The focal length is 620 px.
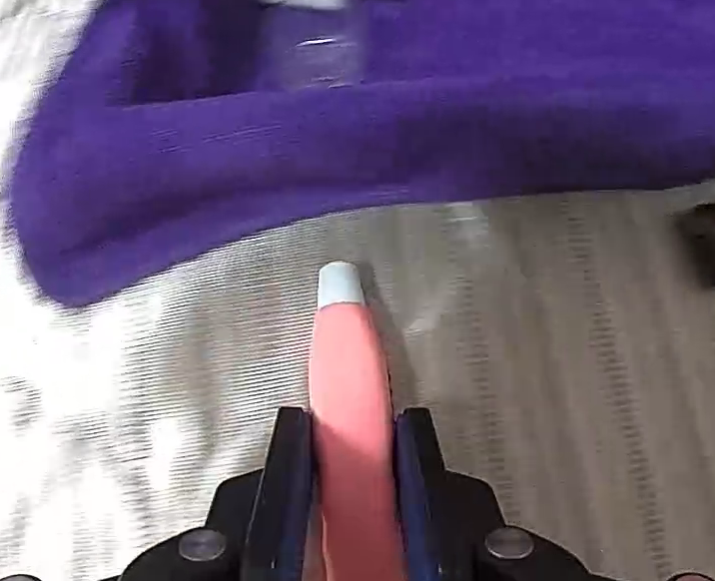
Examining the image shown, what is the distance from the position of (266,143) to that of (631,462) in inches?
4.03

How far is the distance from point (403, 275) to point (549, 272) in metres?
0.035

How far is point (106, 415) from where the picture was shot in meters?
0.128

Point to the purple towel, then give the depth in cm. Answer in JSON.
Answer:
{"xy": [511, 98], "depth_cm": 12.2}

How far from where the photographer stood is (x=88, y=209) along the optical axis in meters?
0.125

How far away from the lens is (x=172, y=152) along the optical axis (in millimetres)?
119

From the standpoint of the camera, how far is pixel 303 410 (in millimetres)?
117

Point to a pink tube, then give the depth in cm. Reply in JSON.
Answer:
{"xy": [354, 427], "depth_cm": 11.6}

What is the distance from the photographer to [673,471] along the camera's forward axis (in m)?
0.117

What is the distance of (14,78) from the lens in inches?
7.36

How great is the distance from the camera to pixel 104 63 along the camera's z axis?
127mm

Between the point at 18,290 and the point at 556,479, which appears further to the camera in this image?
the point at 18,290

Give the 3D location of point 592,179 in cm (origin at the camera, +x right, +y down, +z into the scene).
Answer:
(6.0, -2.8, 14.6)

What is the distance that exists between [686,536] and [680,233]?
3.05 inches

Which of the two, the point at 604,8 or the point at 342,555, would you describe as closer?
the point at 342,555

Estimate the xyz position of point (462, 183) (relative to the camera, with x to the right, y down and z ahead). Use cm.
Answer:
(2.5, -2.6, 14.4)

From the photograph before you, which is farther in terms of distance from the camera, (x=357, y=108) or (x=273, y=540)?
(x=357, y=108)

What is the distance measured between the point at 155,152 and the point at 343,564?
0.089m

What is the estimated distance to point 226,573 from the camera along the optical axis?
0.244 feet
